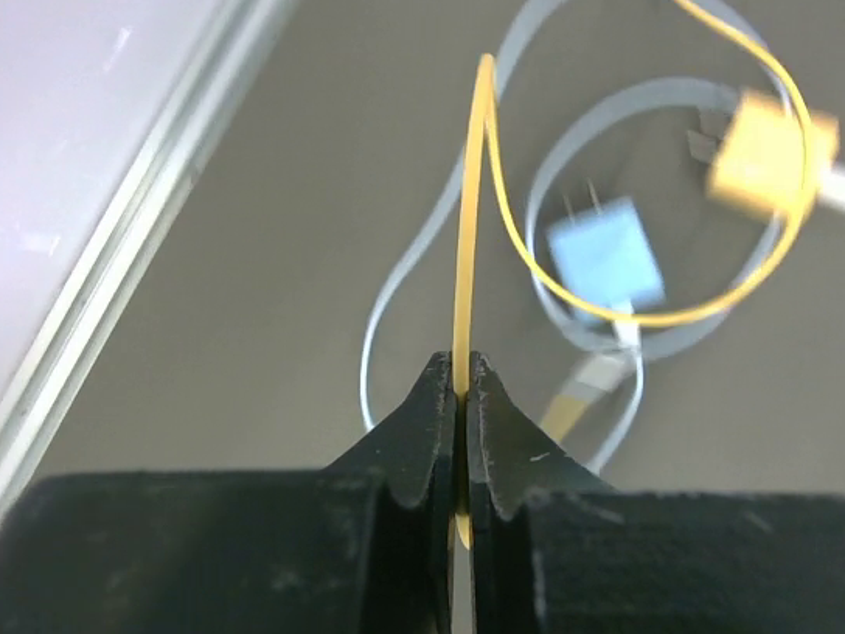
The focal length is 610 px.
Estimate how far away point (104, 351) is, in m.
0.315
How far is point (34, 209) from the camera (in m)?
0.320
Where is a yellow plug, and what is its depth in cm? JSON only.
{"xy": [755, 173], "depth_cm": 26.4}
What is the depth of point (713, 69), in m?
0.295
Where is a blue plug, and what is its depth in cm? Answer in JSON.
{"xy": [600, 249], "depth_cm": 27.0}
